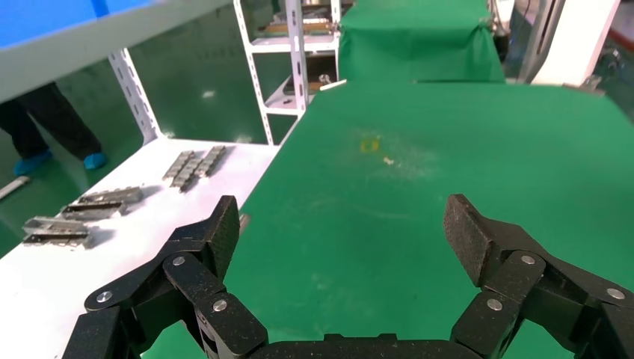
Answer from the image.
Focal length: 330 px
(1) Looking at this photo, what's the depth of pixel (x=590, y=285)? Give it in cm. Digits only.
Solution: 9.5
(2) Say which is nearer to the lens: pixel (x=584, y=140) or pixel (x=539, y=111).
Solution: pixel (x=584, y=140)
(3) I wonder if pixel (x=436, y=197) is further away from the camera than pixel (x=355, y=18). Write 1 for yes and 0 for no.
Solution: 0
